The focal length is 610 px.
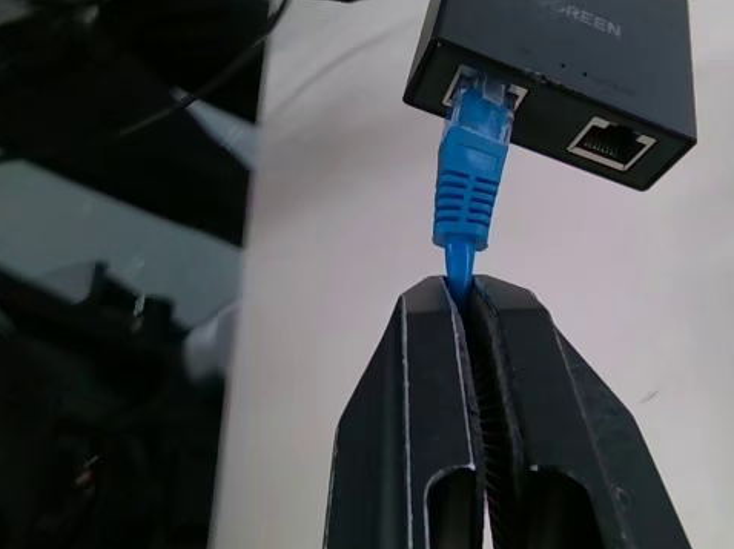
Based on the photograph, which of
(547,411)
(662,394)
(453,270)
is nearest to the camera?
(547,411)

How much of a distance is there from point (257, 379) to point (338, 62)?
188mm

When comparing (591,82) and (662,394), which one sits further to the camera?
(662,394)

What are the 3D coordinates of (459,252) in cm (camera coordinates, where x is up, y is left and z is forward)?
(0.4, -1.6, 10.2)

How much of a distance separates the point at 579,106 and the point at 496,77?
0.65 inches

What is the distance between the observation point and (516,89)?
11.1cm

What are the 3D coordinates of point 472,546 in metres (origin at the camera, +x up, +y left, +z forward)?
(-0.027, -0.011, 0.060)

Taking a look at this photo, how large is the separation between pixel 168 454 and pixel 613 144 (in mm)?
401

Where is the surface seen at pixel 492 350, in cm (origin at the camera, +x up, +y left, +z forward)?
(-0.9, -1.5, 7.2)

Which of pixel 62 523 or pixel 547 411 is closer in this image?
pixel 547 411

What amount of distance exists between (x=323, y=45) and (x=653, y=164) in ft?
0.93

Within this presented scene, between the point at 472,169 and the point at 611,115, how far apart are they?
0.03 m

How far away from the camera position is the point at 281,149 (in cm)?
34.4

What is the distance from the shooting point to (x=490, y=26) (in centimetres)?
11.1

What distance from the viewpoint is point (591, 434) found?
2.44 inches

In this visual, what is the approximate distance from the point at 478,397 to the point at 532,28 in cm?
7.6

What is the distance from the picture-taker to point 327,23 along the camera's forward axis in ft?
1.23

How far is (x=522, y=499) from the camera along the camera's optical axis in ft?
0.20

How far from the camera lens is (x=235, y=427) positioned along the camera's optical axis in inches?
10.69

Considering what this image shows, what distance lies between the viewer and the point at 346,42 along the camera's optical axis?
1.156ft

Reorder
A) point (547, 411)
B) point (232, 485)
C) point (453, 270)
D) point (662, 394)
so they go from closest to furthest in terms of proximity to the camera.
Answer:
point (547, 411)
point (453, 270)
point (662, 394)
point (232, 485)

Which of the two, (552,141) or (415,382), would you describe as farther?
(552,141)

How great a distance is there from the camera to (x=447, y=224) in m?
0.10
